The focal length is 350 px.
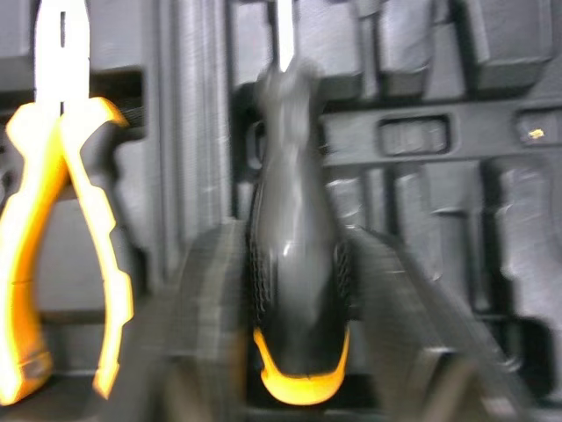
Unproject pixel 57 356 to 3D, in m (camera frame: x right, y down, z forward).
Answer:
(-0.078, 0.052, 0.120)

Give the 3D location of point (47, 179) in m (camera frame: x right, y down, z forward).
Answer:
(-0.077, -0.010, 0.114)

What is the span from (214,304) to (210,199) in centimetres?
4.8

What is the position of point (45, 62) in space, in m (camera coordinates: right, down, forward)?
(-0.079, -0.049, 0.116)

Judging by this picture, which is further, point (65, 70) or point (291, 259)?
point (65, 70)

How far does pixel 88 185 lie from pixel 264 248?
0.219 ft

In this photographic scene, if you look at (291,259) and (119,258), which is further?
(119,258)

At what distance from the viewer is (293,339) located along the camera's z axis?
0.07 m

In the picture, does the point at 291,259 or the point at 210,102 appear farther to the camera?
the point at 210,102

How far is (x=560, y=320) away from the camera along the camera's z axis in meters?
0.10

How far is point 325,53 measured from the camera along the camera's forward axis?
10.3 cm

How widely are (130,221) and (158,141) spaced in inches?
1.05

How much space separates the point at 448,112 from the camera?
110 millimetres

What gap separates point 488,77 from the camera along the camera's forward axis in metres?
0.10

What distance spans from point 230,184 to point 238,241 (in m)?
0.03

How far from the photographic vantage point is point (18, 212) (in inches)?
4.39

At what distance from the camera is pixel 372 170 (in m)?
0.11

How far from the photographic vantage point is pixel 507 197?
0.10 metres

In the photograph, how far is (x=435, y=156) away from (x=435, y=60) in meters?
0.03

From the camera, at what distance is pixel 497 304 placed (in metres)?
0.10
